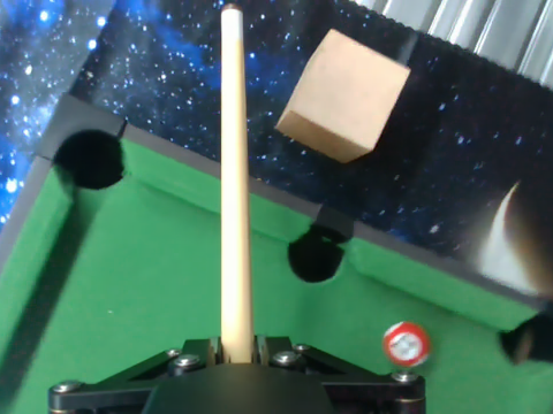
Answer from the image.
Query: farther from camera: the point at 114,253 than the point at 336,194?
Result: no
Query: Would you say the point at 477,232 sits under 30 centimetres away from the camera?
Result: no
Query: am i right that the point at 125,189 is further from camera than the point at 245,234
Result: yes
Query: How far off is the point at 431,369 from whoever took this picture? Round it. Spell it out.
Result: thirty-three centimetres
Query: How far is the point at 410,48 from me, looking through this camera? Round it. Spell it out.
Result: forty centimetres
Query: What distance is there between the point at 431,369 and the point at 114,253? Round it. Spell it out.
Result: twenty centimetres
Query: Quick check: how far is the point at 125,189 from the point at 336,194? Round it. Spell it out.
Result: fifteen centimetres
